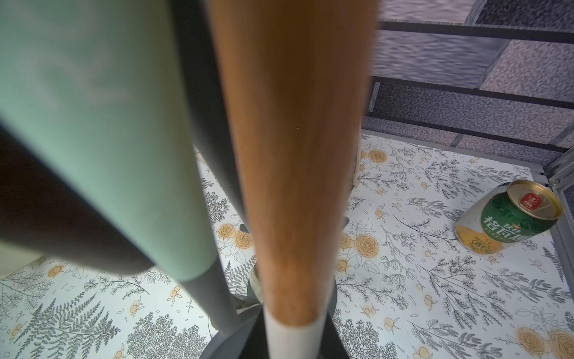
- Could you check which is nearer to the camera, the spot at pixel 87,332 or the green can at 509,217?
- the green can at 509,217
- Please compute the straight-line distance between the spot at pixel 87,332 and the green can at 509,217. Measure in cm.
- roughly 61.8cm
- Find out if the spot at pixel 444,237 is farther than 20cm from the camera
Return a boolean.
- true
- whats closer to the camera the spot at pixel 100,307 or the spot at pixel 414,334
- the spot at pixel 414,334
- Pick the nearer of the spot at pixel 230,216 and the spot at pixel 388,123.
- the spot at pixel 230,216
